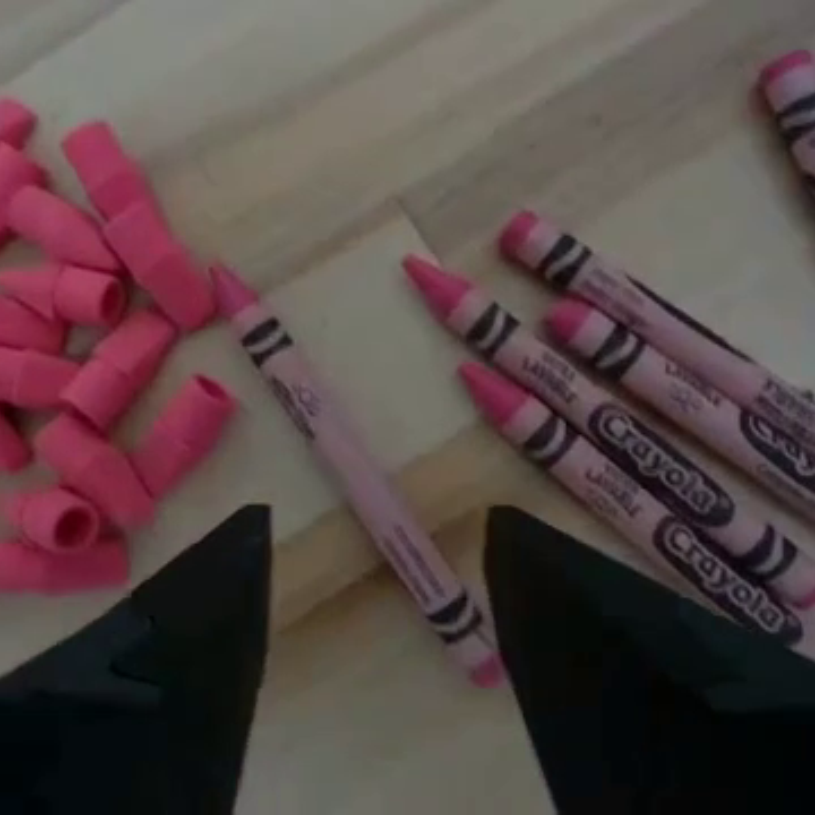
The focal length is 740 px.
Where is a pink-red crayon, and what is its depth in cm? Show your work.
Pixel: (451, 610)
Opposite edges: (217, 266), (499, 682)
Span in pixels = √((499 − 217)² + (682 − 266)²) = 503 px
Physical span ≈ 9.2 cm
Depth = focal length × physical span ÷ span in pixels = 740 × 9.2 ÷ 503 = 13.5 cm
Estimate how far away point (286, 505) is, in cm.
13.7
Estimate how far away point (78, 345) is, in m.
0.141
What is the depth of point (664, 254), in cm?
13.5
